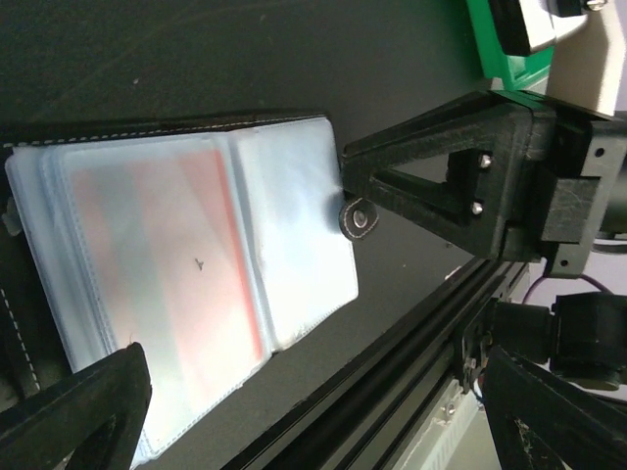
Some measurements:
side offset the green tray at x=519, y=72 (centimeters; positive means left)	-20.9
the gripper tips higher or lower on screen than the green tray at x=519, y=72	lower
